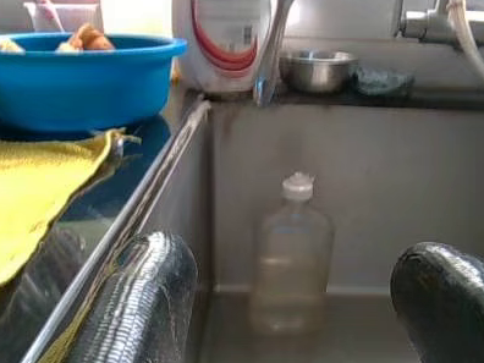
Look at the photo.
Does the bottle near column 293, row 242 surpass 4 in in width? -> No
Looking at this photo, what's the depth of the bottle near column 293, row 242? -> Roughly 19.2 in
